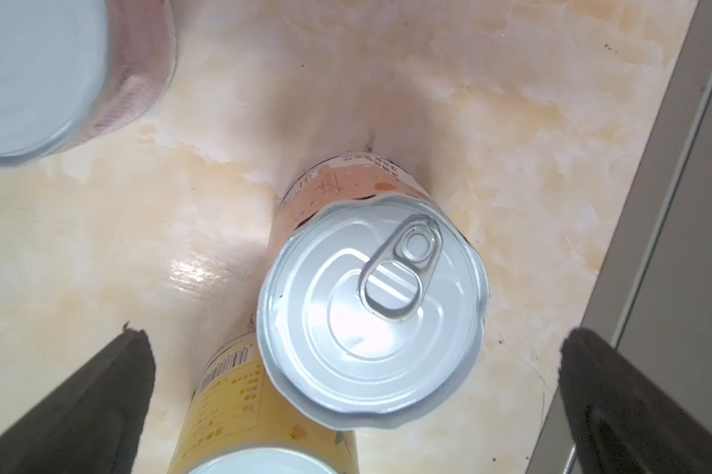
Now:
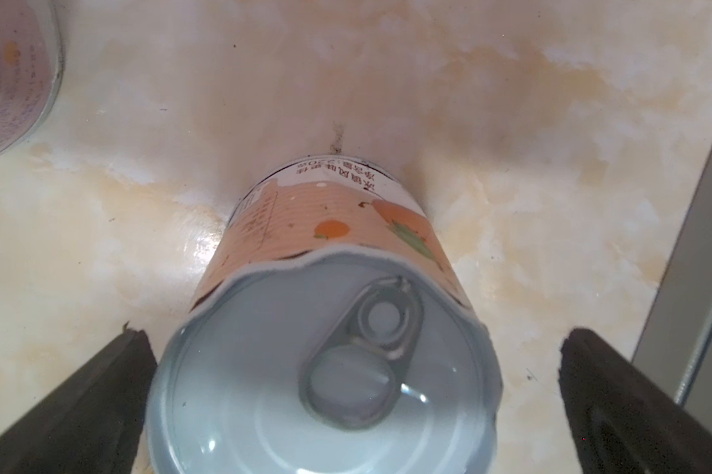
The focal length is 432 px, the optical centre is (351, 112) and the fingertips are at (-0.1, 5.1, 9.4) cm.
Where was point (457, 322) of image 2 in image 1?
[464, 252]
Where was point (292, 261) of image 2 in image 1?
[364, 200]
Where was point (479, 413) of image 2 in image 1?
[473, 319]
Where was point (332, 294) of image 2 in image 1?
[386, 225]
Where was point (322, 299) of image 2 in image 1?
[379, 228]
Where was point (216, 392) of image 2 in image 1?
[304, 288]
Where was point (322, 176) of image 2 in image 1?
[365, 162]
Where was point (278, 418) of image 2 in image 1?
[342, 308]
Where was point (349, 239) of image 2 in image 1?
[399, 191]
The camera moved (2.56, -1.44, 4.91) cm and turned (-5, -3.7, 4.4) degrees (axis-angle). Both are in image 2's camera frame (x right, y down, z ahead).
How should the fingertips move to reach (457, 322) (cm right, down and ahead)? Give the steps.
Same point in image 1: (464, 252)
Lens distortion: small
Corrected for the turn = (464, 252) rotated by (5, 3.7, -4.4) degrees = (500, 204)
Disparity in y = 204 - 322 = -118 px
Pixels from centre = 204 - 112 = 92 px
Depth = (focal length · move down - pixels from centre · move ahead) / disparity = (432 · (-1.44) - 92 · 4.91) / (-118) = (-622.08 - 451.72) / (-118) = -1073.8 / (-118) = 9.1 cm
Right of the camera ≈ 2.2 cm
Down from the camera ≈ 4.1 cm
From the fingertips = (right, down, depth) - fingertips = (2.2, 4.1, 9.1) - (-0.1, 5.1, 9.4) = (2.3, -1.0, -0.3) cm
Would closing now pinch that exact spot? maybe
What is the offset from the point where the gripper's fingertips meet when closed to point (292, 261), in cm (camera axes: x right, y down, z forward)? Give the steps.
Same point in image 1: (364, 200)
Lens distortion: small
Corrected for the turn = (364, 200) rotated by (5, 3.7, -4.4) degrees = (397, 159)
Disparity in x = 397 - 292 = 105 px
Pixels from centre = 397 - 351 = 46 px
Depth = (focal length · move right - pixels from centre · move ahead) / disparity = (432 · 2.56 - 46 · 4.91) / 105 = (1105.92 - 225.86) / 105 = 880.06 / 105 = 8.4 cm
Right of the camera ≈ -1.1 cm
Down from the camera ≈ 2.7 cm
From the fingertips = (right, down, depth) - fingertips = (-1.1, 2.7, 8.4) - (-0.1, 5.1, 9.4) = (-1.0, -2.4, -1.0) cm
Would closing now pinch that exact spot? no
